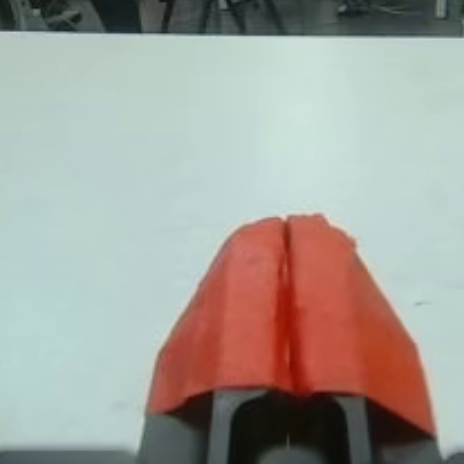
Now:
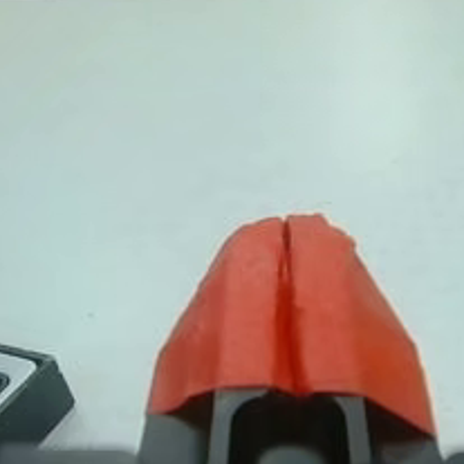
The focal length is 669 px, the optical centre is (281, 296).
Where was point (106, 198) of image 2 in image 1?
[19, 243]
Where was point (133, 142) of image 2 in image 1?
[50, 186]
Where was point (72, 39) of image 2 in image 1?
out of view
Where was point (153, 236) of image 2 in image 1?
[64, 283]
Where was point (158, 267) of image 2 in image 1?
[67, 315]
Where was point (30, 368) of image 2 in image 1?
out of view
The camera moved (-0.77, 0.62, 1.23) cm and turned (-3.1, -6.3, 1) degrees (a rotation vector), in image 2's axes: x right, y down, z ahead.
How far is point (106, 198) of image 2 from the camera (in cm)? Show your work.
In image 1: (19, 243)
Lens distortion: small
With the camera's turn undone = (19, 243) rotated by (3.1, 6.3, -1) degrees = (98, 213)
Disparity in y = 213 - 198 = 15 px
Pixels from centre = 213 - 296 = -83 px
Depth = (focal length * move down - pixels from centre * move ahead) / disparity = (669 * 0.62 - (-83) * 1.23) / 15 = (414.78 - (-102.09)) / 15 = 516.87 / 15 = 34.5 cm
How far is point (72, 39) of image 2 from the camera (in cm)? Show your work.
In image 1: out of view, so can't triangulate
Estimated depth ~ 66.8 cm
